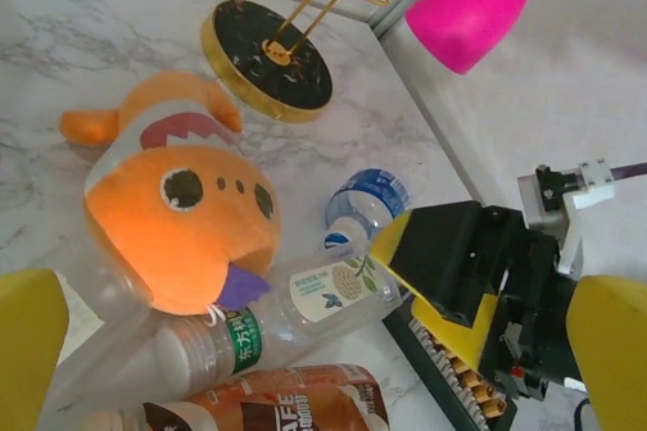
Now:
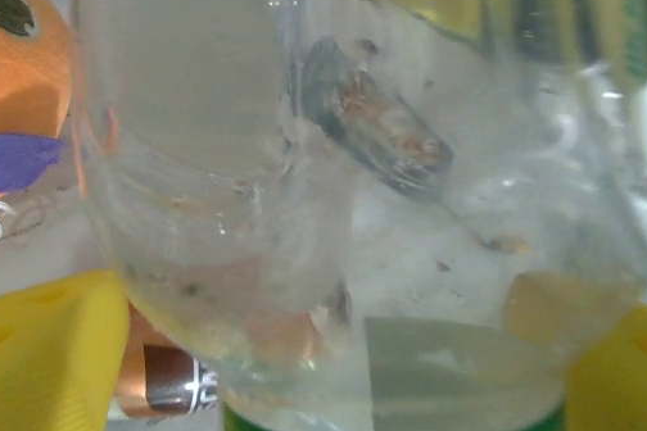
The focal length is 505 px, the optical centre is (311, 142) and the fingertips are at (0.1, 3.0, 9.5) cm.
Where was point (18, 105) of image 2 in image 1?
[257, 256]
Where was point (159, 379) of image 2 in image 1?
out of view
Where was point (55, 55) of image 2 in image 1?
[277, 234]
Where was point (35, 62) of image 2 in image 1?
[270, 234]
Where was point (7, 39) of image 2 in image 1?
[262, 218]
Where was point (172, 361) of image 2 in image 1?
out of view
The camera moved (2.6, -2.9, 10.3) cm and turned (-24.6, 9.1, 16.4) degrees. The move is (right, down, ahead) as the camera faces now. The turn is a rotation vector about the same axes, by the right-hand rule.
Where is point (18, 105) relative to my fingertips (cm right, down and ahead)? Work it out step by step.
In image 1: (257, 256)
Lens distortion: small
Without the rotation = (257, 256) rotated by (24.6, -9.1, -16.4) degrees = (178, 61)
Shift in x = 178 − 18 = 160 px
Pixels from centre = 178 − 311 = -133 px
Depth = (focal length × move right − pixels from centre × move ahead) / shift = (505 × 2.6 − (-133) × 10.3) / 160 = (1313 − (-1369.9)) / 160 = 2682.9 / 160 = 16.8 cm
Right of the camera ≈ -9.9 cm
Down from the camera ≈ -1.2 cm
From the fingertips = (right, down, depth) − fingertips = (-9.9, -1.2, 16.8) − (0.1, 3.0, 9.5) = (-10.0, -4.2, 7.3) cm
Would closing now pinch that exact spot? no
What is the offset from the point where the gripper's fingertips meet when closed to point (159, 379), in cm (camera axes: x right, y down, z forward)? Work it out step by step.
In image 1: out of view, so can't triangulate
Depth by eye ≈ 17.5 cm
Right of the camera = (x − centre x) × depth / focal length = (159 − 311) × 17.5 / 505 = -5.3 cm
Down from the camera = (y − centre y) × depth / focal length = (379 − 142) × 17.5 / 505 = 8.2 cm
From the fingertips = (right, down, depth) − fingertips = (-5.3, 8.2, 17.5) − (0.1, 3.0, 9.5) = (-5.4, 5.2, 8.0) cm
Would closing now pinch that exact spot? no
